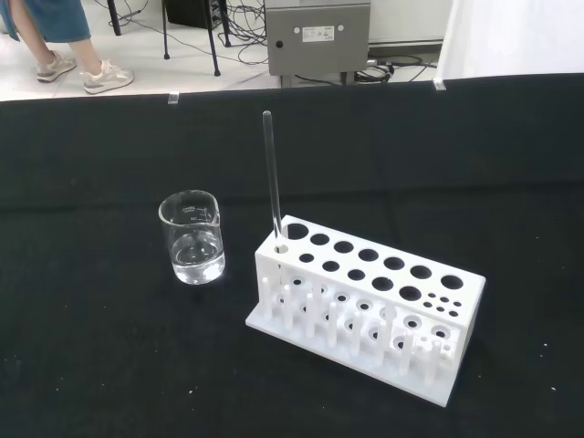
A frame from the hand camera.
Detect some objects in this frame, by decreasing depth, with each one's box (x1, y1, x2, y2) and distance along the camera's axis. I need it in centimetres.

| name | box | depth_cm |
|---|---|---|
| gray metal box | [266, 0, 370, 76] | 243.6 |
| glass beaker | [159, 191, 225, 285] | 69.0 |
| white test tube rack | [246, 216, 485, 406] | 55.6 |
| glass stirring rod | [263, 111, 286, 254] | 50.6 |

